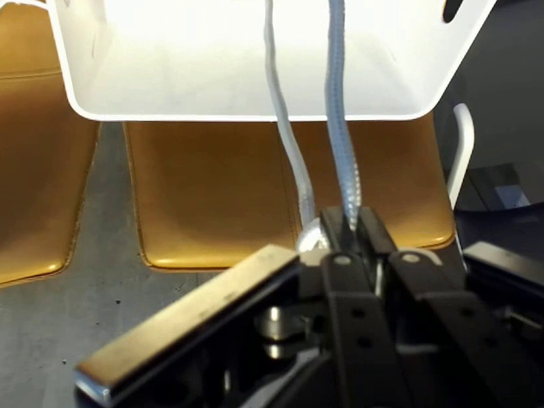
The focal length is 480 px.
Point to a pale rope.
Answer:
(335, 74)

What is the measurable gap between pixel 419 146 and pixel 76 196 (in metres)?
0.391

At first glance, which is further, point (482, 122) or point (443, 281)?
point (482, 122)

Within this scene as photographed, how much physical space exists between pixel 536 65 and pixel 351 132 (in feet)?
2.308

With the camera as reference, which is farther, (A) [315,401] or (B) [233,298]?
(B) [233,298]

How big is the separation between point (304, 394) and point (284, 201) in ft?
1.533

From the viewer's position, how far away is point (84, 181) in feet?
1.657

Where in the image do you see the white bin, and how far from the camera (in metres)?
(191, 86), 0.506 metres

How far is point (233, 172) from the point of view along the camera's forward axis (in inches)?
21.92

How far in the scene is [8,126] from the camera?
544 mm

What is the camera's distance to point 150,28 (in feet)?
1.808

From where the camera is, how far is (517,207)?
51.26 inches

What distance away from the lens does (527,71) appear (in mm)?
1061

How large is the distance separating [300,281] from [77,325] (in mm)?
523

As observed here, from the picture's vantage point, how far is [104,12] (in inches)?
19.96

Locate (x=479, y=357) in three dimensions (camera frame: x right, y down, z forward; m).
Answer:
(0.035, 0.026, 0.083)

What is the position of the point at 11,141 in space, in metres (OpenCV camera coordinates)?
(-0.292, -0.070, 0.535)

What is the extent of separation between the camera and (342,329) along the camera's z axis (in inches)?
3.60

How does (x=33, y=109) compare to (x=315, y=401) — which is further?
(x=33, y=109)
